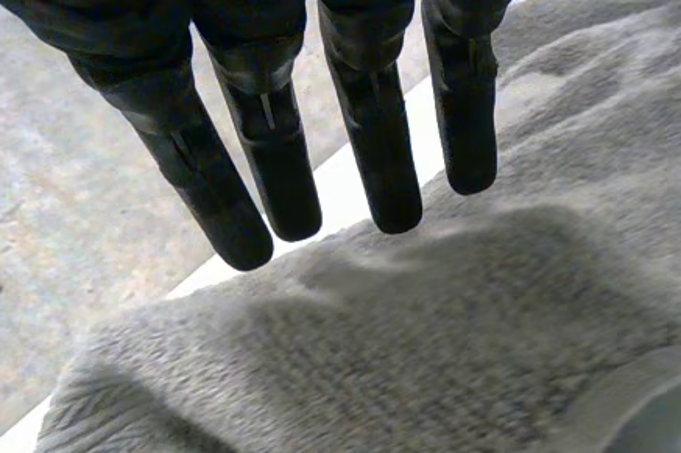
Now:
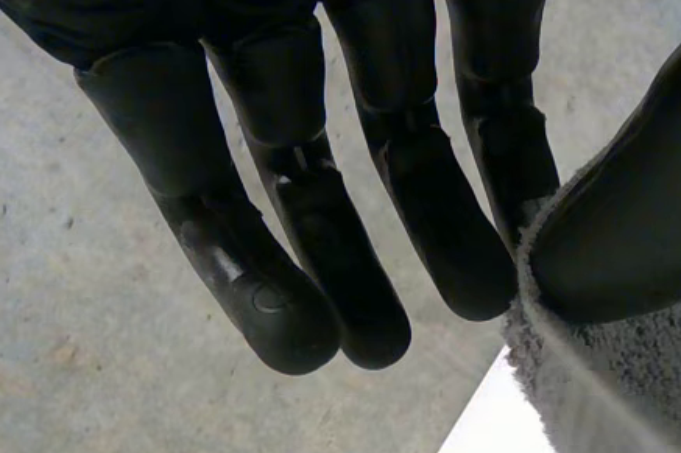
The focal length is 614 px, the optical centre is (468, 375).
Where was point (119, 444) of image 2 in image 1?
out of view
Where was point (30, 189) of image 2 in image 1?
out of view
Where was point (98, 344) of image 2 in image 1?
out of view
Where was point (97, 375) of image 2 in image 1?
out of view
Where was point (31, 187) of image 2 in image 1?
out of view
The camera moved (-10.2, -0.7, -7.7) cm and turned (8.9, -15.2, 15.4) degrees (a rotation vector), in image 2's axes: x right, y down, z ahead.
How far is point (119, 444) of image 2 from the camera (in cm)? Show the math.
Match in image 1: out of view, so can't triangulate
Depth by eye ≈ 65.5 cm
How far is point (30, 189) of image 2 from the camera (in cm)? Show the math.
Match in image 1: out of view, so can't triangulate
Depth by eye ≈ 64.2 cm
